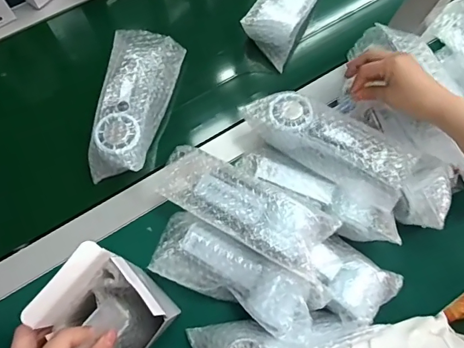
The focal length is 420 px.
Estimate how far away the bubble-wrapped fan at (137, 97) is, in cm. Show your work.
Endpoints: (137, 29), (99, 182)
True size ≈ 21.2 cm
Size in the image = √((137 − 99)² + (182 − 29)²) = 158 px
Depth = focal length × true size / size in the image = 420 × 21.2 / 158 = 56.4 cm
